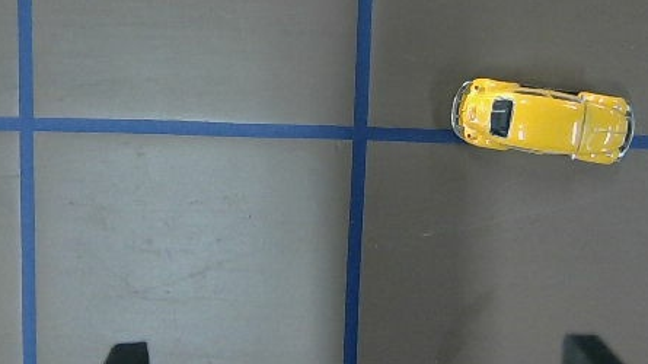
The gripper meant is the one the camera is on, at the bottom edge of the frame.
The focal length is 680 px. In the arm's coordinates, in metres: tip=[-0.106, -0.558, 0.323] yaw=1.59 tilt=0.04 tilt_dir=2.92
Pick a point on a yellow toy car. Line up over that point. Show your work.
Yellow toy car: at (589, 125)
Where the gripper would land: (315, 159)
Offset right in the image: about 0.180 m
Offset up in the image: about 0.025 m
Image right, in the arm's axes = (cos(yaw), sin(yaw)) = (cos(1.59), sin(1.59)) = (-0.019, 1.000)
Image up, in the arm's axes = (-sin(yaw), cos(yaw)) = (-1.000, -0.019)
Move = offset right * image right + offset up * image up = 0.180 * (-0.019, 1.000) + 0.025 * (-1.000, -0.019) = (-0.028, 0.180) m
New position = tip + move = (-0.106, -0.558) + (-0.028, 0.180) = (-0.134, -0.378) m
Length of the move = sqrt((-0.028)^2 + 0.180^2) = 0.182 m
Lined up before moving (within 0.02 m)? 0.182 >= 0.02, so no
